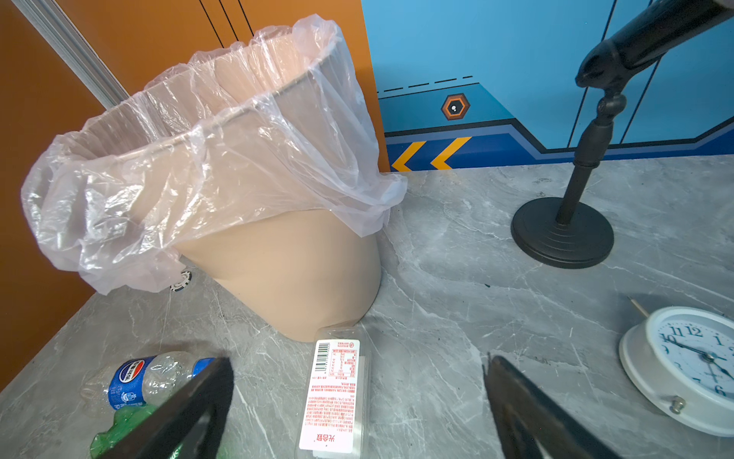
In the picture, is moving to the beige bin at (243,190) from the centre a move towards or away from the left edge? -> Towards
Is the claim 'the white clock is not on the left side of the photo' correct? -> Yes
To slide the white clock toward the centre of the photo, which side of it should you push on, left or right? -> Right
